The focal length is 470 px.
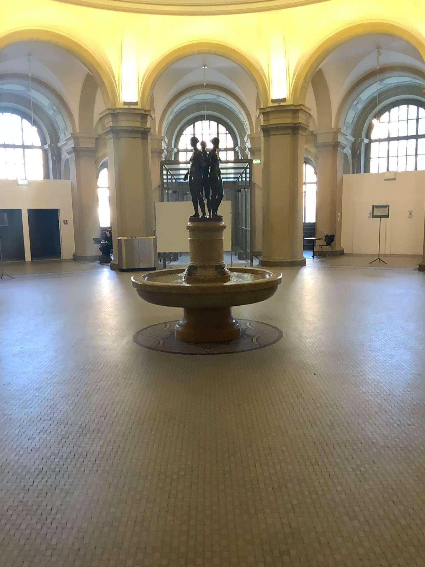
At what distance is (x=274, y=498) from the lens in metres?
2.58

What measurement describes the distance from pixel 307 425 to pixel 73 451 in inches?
65.7

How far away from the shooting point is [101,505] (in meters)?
2.55

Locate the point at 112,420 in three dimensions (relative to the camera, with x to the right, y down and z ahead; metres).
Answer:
(-0.75, 1.10, 3.60)

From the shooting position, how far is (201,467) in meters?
2.91

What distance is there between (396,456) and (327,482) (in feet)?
1.94

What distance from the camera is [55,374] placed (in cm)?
463

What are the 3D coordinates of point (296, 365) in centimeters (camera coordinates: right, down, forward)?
(87, 90, 480)

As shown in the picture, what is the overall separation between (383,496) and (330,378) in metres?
1.83

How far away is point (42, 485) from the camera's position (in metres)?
2.76

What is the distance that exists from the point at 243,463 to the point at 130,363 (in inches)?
90.5

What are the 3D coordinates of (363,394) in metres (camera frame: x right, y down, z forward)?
(1.29, 1.00, 4.01)

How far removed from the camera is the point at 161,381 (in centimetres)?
446

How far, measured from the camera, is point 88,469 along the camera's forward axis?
2916 millimetres

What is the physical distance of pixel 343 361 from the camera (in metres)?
4.84

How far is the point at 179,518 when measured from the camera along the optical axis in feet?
7.96
